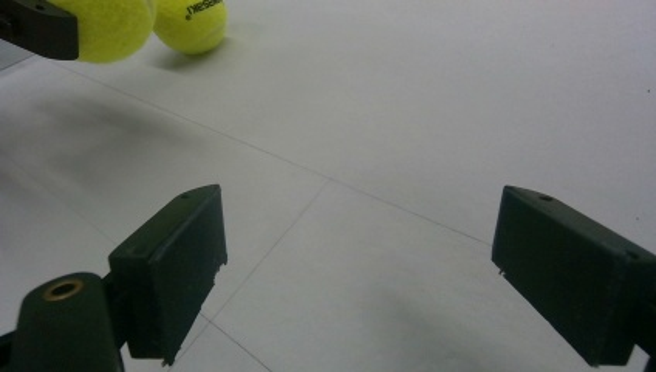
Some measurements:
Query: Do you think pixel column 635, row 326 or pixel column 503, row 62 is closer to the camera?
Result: Pixel column 635, row 326
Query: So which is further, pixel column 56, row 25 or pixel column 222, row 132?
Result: Pixel column 222, row 132
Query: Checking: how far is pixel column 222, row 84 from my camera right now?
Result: 26.9 centimeters
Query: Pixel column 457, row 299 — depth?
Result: 13.6 centimeters
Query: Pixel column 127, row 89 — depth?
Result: 28.4 centimeters
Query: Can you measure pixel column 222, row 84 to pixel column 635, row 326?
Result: 27.3 centimeters
